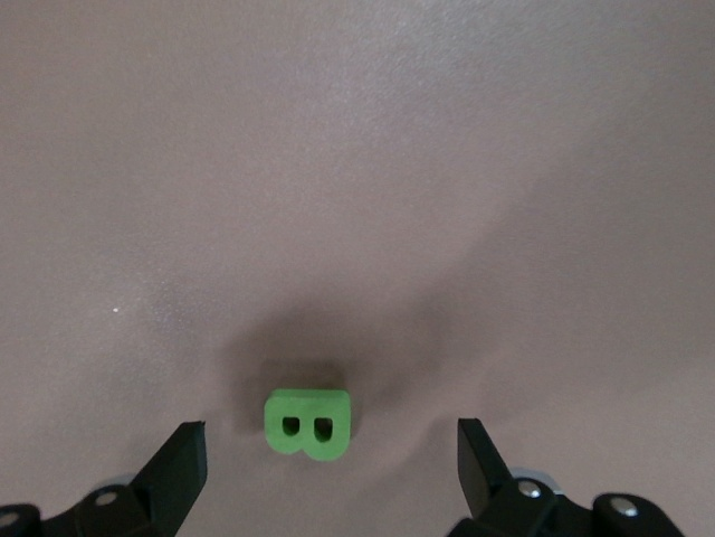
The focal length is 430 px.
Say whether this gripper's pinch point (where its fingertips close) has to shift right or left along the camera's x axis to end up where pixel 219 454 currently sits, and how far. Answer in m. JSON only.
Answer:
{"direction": "left", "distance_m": 0.044}

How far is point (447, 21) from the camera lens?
0.143 m

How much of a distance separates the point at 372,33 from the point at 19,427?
0.196m

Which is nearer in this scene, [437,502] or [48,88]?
[48,88]

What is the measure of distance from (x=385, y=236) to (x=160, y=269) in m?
0.082

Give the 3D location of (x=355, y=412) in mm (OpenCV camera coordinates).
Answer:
(-2, 54, 164)

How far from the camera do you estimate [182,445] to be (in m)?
0.130

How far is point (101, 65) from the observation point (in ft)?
0.477

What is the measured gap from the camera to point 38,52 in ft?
0.475

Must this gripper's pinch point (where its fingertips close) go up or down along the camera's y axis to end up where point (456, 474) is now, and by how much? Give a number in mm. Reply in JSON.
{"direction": "down", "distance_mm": 20}

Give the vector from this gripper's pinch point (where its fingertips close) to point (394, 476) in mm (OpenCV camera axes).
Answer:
(24, 21, 5)

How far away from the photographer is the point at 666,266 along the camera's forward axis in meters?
0.156

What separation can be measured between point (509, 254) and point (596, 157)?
0.045 meters

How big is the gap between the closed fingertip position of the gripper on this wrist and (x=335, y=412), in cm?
1.7

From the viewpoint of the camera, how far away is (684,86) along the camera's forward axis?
0.147 meters

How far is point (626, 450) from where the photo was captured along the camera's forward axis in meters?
0.166

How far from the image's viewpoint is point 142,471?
0.378 ft

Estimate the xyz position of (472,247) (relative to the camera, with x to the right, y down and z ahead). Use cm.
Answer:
(4.0, -0.8, 15.4)

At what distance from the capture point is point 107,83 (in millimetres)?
146

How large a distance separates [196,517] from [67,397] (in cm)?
6.9

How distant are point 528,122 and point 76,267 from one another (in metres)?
0.169

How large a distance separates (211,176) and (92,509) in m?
0.103

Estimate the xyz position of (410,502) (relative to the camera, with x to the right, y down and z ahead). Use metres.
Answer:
(0.020, 0.092, 0.171)
